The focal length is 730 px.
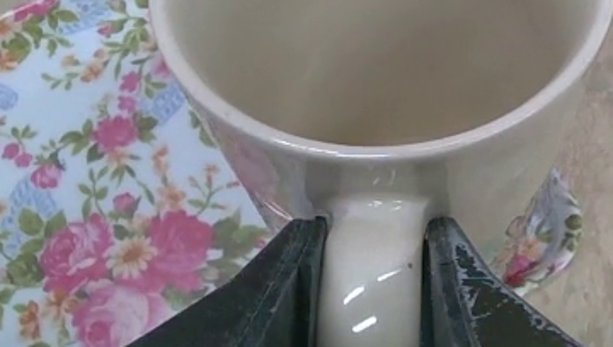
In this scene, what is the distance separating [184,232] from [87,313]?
4.3 cm

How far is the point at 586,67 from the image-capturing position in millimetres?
126

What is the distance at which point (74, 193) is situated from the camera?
0.981 feet

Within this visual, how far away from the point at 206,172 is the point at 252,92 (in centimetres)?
11.9

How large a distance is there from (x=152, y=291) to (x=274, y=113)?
0.11 meters

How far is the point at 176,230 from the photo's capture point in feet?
0.94

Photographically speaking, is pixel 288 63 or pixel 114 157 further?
pixel 114 157

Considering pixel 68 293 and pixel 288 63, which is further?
pixel 68 293

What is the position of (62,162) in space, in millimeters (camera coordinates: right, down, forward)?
(-95, -5, 306)

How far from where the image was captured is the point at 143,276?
0.28 meters

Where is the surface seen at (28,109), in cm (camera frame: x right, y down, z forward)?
(-11.3, -2.7, 31.9)

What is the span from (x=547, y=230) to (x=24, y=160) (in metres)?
0.20

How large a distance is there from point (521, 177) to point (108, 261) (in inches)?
7.30

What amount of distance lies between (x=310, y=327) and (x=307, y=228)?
0.02 metres

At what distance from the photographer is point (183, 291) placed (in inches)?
10.87

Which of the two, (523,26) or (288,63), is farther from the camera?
(288,63)

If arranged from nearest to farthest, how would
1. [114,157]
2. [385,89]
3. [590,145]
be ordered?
[385,89], [590,145], [114,157]

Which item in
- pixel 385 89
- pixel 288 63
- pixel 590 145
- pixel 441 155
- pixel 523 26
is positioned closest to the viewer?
pixel 441 155

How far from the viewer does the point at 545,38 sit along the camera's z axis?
0.17 metres

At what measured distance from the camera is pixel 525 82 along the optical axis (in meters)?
0.18

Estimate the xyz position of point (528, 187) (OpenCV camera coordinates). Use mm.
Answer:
(47, 3, 151)

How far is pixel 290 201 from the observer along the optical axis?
0.478ft

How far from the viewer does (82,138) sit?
1.014ft
